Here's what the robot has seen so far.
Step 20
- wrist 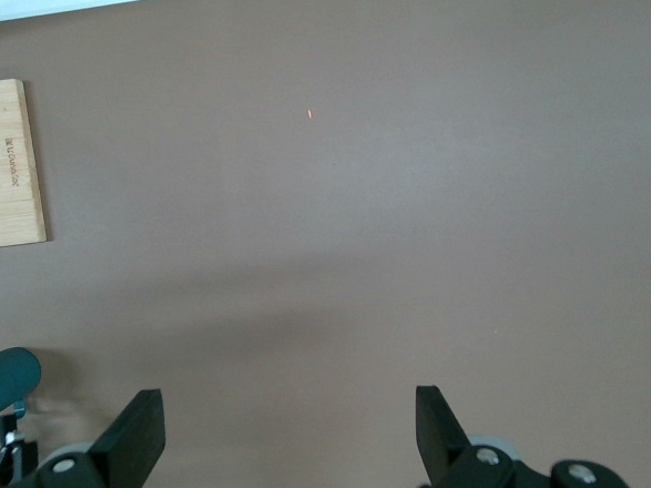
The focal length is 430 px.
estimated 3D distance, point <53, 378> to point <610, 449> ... 83.8 centimeters.
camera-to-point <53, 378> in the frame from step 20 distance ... 64.9 centimeters.
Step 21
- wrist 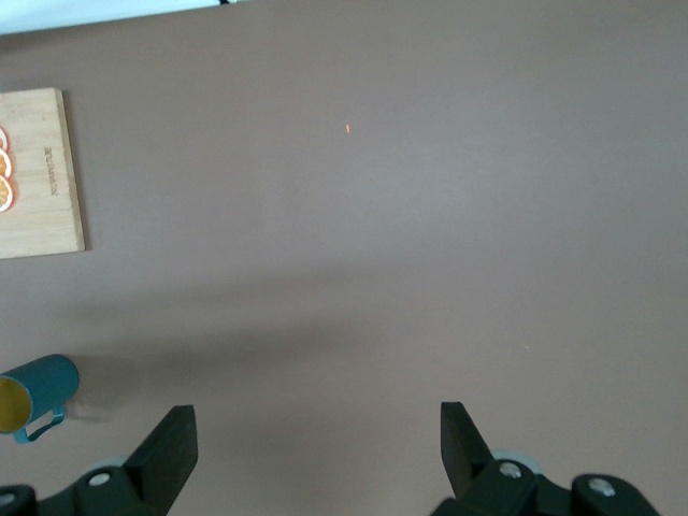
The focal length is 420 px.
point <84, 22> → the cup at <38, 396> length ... 53.0 centimeters.
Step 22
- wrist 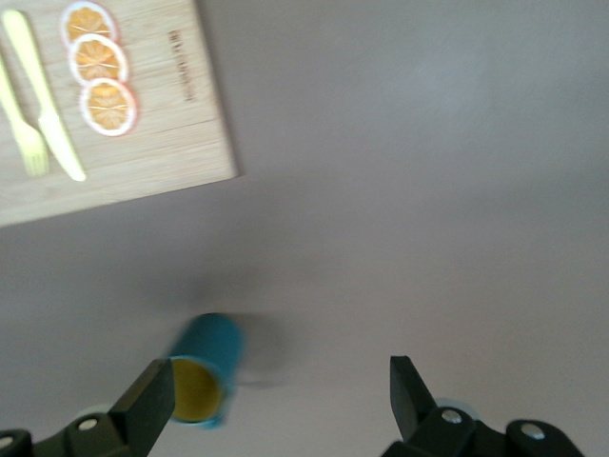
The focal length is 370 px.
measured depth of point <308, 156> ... 39.6 centimeters.
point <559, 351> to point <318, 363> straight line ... 28.8 centimeters.
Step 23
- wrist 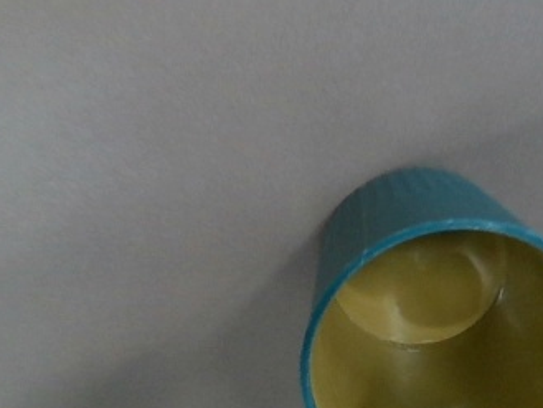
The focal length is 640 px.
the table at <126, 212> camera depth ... 25.9 centimeters.
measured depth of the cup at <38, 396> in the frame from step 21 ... 56.1 centimeters.
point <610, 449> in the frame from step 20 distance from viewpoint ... 62.9 centimeters.
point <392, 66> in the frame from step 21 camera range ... 57.9 centimeters.
